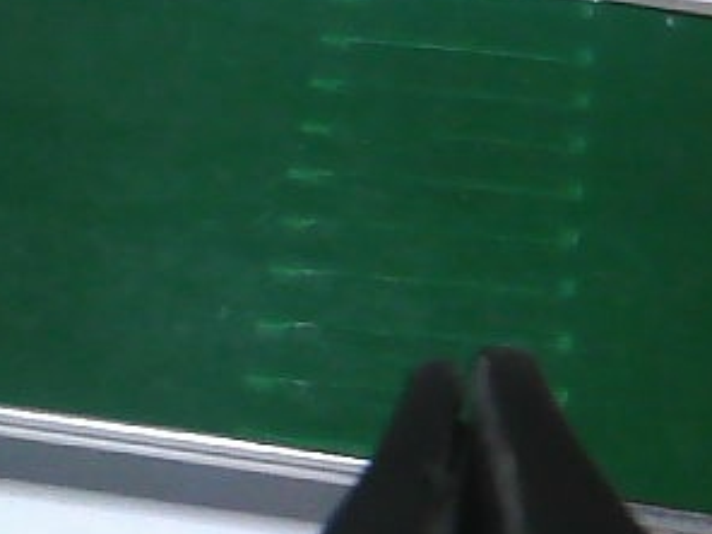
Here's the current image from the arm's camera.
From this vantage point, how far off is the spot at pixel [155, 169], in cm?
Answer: roughly 32.2 cm
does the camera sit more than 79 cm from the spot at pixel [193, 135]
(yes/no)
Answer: no
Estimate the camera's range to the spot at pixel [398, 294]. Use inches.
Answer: roughly 12.2 in
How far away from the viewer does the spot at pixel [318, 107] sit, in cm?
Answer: roughly 33.0 cm
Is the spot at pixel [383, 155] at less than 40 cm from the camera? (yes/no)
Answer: yes
